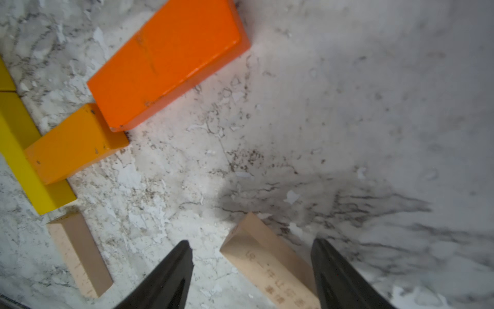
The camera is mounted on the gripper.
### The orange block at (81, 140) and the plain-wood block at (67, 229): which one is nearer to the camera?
orange block

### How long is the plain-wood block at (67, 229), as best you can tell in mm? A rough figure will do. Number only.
77

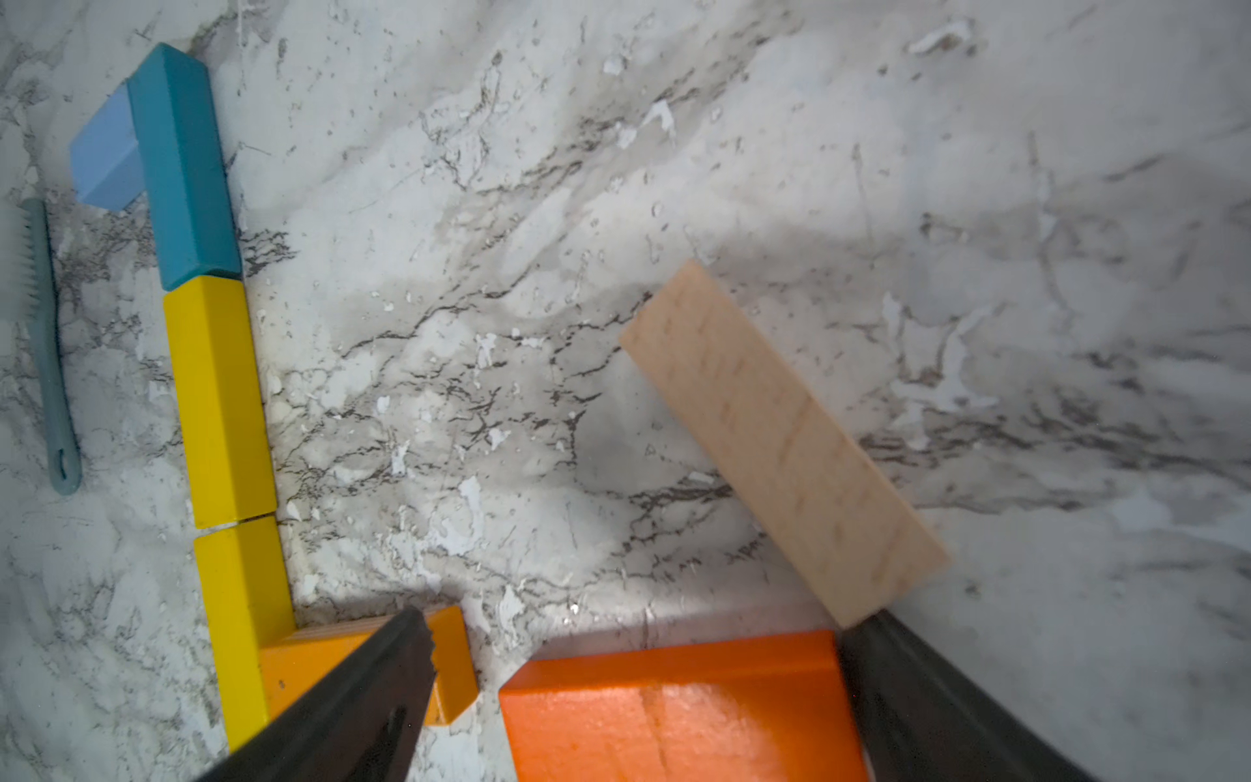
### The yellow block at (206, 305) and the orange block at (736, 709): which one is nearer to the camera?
orange block

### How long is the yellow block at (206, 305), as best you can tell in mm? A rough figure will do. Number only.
90

